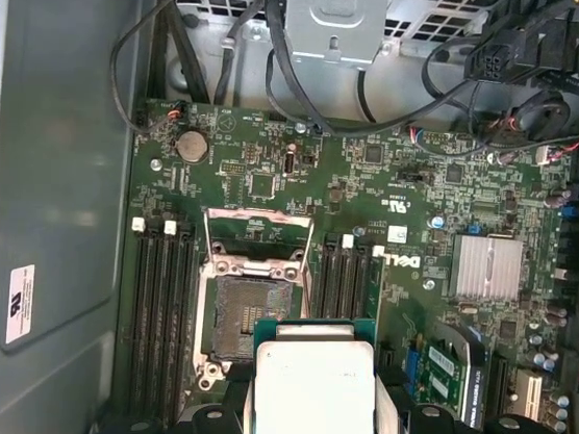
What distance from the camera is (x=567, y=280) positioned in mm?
290

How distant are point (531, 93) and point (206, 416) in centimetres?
29.6

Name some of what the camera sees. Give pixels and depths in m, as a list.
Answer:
- cpu (315, 399): 0.142 m
- open socket (254, 305): 0.284 m

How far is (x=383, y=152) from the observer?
29.0 centimetres

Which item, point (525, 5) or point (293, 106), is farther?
point (293, 106)

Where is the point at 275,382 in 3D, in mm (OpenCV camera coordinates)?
(-5, 57, 141)

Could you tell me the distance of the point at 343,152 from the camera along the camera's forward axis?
0.289 metres

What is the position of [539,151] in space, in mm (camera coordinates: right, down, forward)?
(179, -47, 291)

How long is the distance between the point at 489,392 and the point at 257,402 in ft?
0.754

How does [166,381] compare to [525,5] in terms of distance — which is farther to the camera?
[166,381]

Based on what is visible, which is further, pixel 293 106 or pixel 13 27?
pixel 293 106

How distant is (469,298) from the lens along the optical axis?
294mm

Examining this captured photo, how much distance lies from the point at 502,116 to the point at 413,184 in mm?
77

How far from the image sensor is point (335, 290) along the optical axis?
11.26 inches

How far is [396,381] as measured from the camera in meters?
0.132

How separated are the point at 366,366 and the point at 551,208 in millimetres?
230

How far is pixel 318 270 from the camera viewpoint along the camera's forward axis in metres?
0.289

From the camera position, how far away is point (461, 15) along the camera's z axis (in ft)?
0.831
